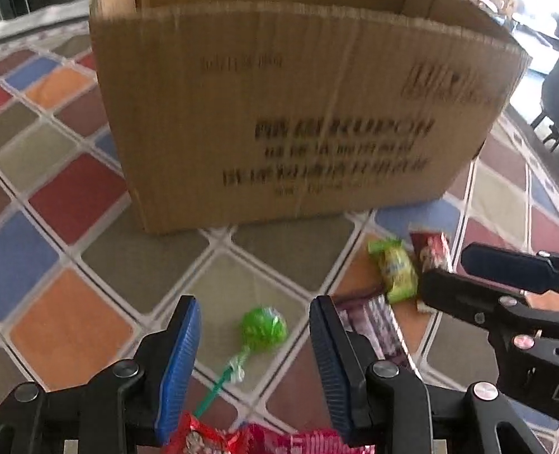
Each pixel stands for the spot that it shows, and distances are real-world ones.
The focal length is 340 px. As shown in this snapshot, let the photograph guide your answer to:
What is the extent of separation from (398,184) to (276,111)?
11.7 cm

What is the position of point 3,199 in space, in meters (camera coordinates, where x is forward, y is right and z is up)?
(0.216, -0.227, 0.021)

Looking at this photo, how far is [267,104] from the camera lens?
14.4 cm

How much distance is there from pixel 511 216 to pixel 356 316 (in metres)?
0.204

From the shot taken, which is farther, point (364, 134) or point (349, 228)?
point (349, 228)

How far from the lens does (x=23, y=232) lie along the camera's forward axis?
0.671 feet

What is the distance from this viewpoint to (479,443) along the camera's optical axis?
0.169ft

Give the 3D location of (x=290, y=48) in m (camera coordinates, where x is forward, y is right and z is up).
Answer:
(0.122, 0.005, 0.070)

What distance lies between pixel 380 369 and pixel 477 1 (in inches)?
103.42

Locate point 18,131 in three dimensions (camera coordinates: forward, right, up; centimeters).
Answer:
(25.8, -25.6, 9.4)

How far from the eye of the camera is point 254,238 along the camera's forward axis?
0.230 m

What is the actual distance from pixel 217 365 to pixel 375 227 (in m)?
0.147

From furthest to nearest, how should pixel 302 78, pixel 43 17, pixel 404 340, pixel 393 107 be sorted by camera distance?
pixel 43 17
pixel 404 340
pixel 393 107
pixel 302 78

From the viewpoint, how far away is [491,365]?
19.8 centimetres

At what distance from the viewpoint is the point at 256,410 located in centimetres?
17.1

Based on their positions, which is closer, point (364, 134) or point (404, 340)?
point (364, 134)

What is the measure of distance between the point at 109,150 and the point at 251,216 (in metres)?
0.140

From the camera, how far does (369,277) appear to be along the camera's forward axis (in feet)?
0.740

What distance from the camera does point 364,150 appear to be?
0.186m

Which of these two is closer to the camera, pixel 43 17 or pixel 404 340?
pixel 404 340

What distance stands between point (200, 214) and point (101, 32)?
0.420ft

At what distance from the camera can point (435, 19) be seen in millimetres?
218

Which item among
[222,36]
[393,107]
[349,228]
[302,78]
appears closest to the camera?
[222,36]
